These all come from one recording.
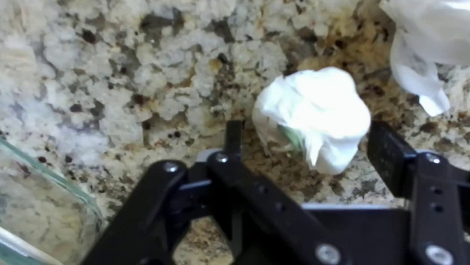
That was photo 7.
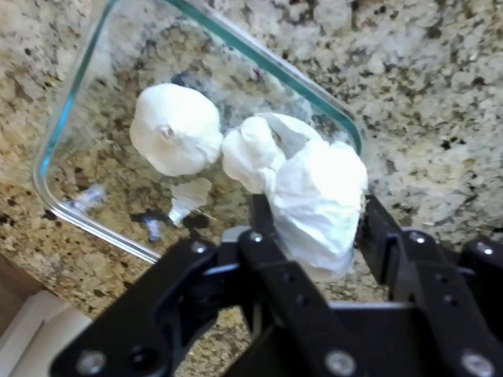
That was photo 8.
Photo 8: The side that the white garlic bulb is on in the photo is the left.
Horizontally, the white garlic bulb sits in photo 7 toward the right.
